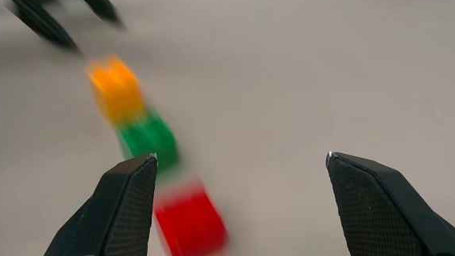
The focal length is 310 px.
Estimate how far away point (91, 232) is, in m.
0.062
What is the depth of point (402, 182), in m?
0.073
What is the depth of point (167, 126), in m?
0.233
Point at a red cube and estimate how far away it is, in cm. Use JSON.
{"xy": [190, 227], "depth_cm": 15.3}
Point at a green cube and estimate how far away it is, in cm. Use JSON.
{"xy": [148, 138], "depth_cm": 19.9}
